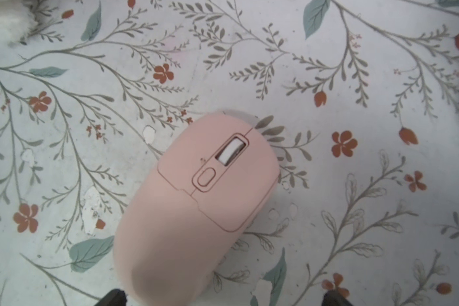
(1) vertical distance from gripper axis to the pink mouse (tool frame)?
A: 3 centimeters up
B: 3 centimeters down
Solution: A
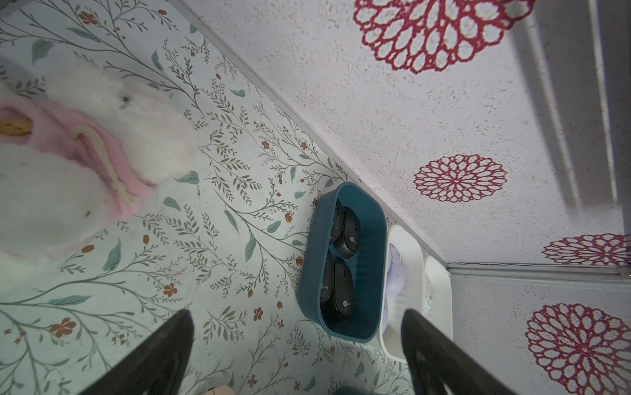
(2) vertical distance from gripper axis to the fluffy white plush toy (tool frame)?
A: 4 centimeters up
B: 4 centimeters down
Solution: A
